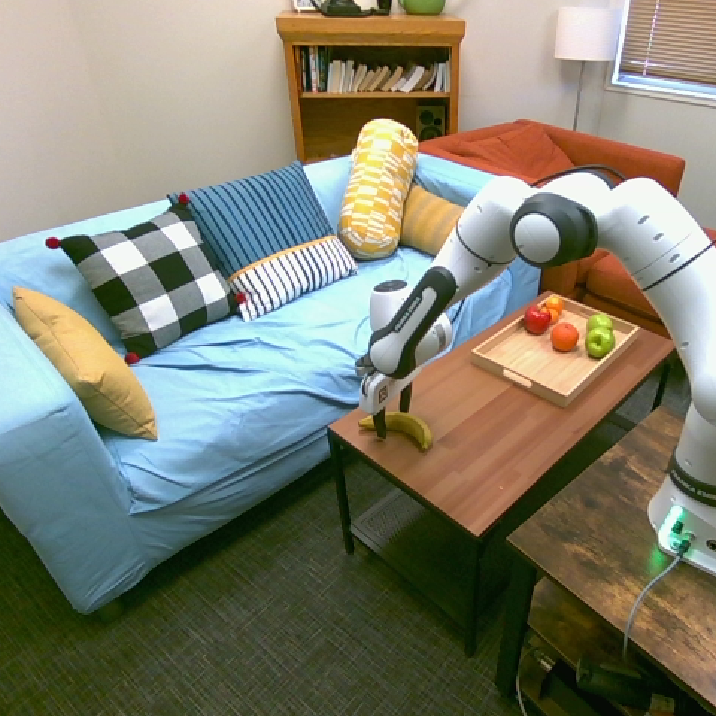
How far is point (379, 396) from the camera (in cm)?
121.3
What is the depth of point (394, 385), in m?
1.26
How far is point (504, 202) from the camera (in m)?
0.89
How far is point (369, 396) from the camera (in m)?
1.20
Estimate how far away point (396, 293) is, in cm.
113.7
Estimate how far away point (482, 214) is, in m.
0.92
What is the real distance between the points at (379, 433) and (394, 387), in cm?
12.0
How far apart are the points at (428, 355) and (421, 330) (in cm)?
10.0
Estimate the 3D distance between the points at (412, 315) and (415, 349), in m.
0.07
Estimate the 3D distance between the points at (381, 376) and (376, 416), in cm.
11.1
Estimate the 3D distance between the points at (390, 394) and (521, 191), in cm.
53.6
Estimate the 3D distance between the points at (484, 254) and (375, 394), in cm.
39.8
